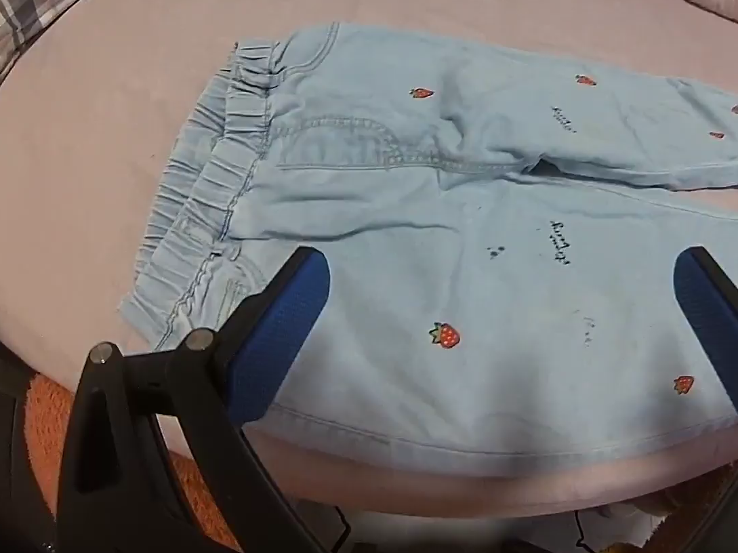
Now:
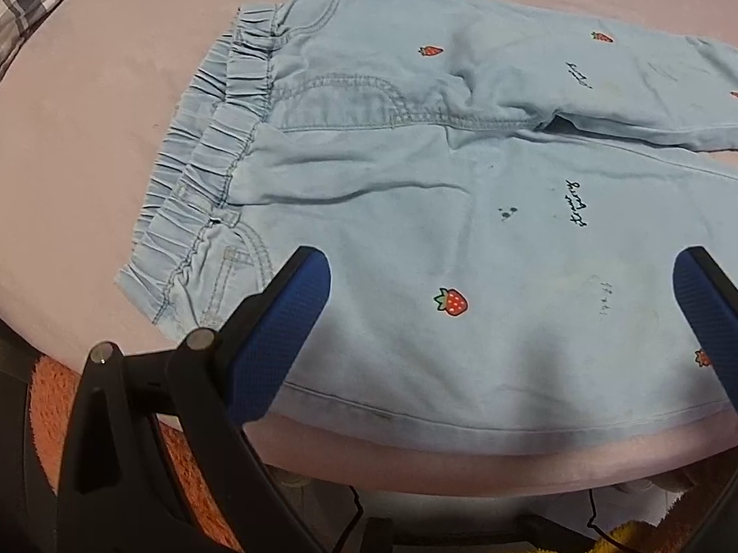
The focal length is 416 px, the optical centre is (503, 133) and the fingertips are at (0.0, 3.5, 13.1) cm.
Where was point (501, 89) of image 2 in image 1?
[489, 135]
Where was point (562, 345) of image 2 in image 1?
[548, 375]
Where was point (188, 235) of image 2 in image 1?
[190, 267]
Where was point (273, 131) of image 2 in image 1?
[271, 169]
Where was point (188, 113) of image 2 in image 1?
[187, 146]
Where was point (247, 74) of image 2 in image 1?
[246, 110]
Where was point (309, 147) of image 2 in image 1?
[307, 186]
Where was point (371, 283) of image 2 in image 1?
[368, 317]
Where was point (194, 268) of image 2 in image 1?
[197, 299]
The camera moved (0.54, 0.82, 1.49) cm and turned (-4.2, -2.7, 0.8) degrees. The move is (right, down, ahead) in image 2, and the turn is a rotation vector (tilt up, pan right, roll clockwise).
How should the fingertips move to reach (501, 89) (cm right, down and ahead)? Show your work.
Match in image 1: (489, 135)
Lens distortion: too large to triangulate
Depth ≈ 30.1 cm
Right of the camera = (x − centre x) × depth / focal length = (501 − 503) × 30.1 / 416 = -0.1 cm
Down from the camera = (y − centre y) × depth / focal length = (89 − 133) × 30.1 / 416 = -3.2 cm
From the fingertips = (right, down, depth) − fingertips = (-0.1, -3.2, 30.1) − (0.0, 3.5, 13.1) = (-0.1, -6.7, 17.0) cm
Would the fingertips close on that exact spot? no
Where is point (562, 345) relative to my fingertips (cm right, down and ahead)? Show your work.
Match in image 1: (548, 375)
Lens distortion: too large to triangulate
Depth ≈ 19.8 cm
Right of the camera ≈ 3.1 cm
Down from the camera ≈ 11.2 cm
From the fingertips = (right, down, depth) − fingertips = (3.1, 11.2, 19.8) − (0.0, 3.5, 13.1) = (3.1, 7.7, 6.7) cm
Would the fingertips close on that exact spot? no
